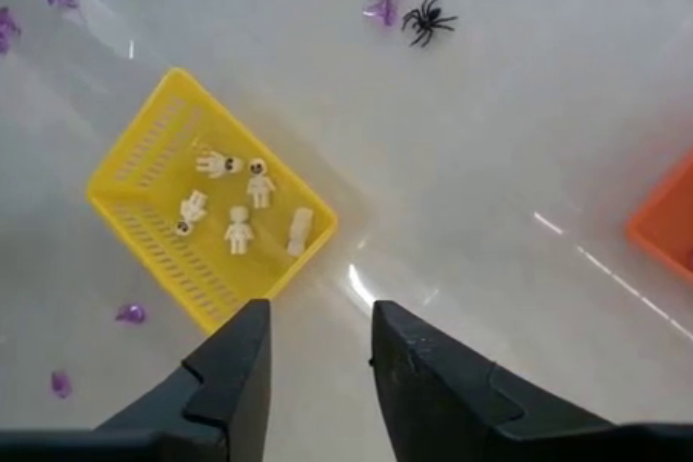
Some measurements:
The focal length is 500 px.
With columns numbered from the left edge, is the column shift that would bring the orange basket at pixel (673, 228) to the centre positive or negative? negative
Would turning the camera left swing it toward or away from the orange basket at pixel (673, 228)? away from
